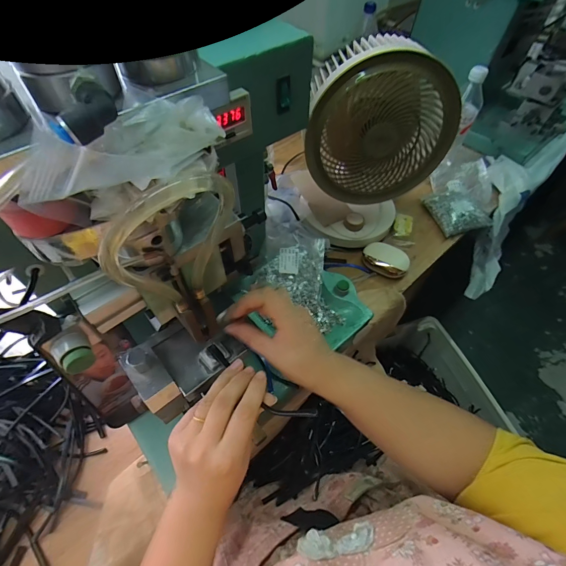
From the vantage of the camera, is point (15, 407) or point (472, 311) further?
point (472, 311)

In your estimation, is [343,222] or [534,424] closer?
[343,222]

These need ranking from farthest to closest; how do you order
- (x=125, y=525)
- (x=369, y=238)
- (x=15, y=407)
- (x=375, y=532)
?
1. (x=369, y=238)
2. (x=15, y=407)
3. (x=125, y=525)
4. (x=375, y=532)

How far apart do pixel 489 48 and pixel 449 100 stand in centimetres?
48.8

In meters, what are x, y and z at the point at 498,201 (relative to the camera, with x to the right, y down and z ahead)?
(0.497, -0.189, 0.752)

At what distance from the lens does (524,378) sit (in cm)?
132.5

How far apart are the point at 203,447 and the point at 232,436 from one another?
0.080ft

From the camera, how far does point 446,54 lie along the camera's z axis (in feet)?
2.681

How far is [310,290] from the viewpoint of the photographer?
1.670ft

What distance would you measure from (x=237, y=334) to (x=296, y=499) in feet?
1.129

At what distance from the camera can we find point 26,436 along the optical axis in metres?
0.418

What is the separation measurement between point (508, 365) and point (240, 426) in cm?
146.6

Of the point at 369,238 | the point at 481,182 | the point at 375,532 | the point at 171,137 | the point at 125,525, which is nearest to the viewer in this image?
the point at 171,137

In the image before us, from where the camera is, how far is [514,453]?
0.302m

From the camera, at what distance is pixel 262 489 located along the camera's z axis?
0.517m

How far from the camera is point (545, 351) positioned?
140.4 centimetres

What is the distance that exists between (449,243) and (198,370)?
0.578m

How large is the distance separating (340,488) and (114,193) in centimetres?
47.2

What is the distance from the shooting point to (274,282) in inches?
19.98

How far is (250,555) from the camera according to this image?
379 millimetres

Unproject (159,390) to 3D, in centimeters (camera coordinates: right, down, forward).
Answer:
(-11.6, 10.1, 30.7)

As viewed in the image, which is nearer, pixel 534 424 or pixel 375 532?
pixel 375 532

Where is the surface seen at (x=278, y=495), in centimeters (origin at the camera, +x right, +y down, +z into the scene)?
(-0.7, 32.8, 50.3)
